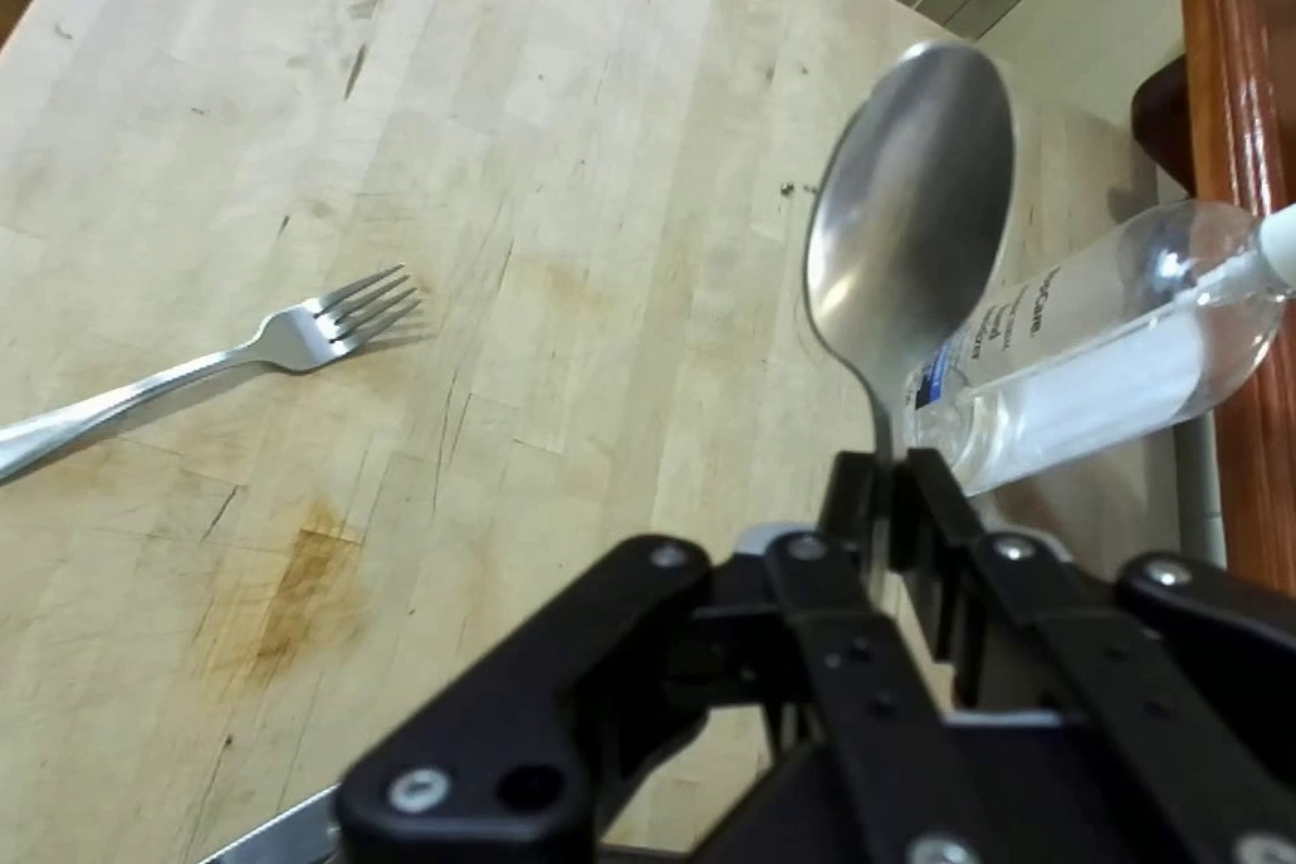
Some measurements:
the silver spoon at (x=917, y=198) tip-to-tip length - 57mm.
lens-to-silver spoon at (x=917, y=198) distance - 157mm.
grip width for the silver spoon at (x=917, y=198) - 34mm.
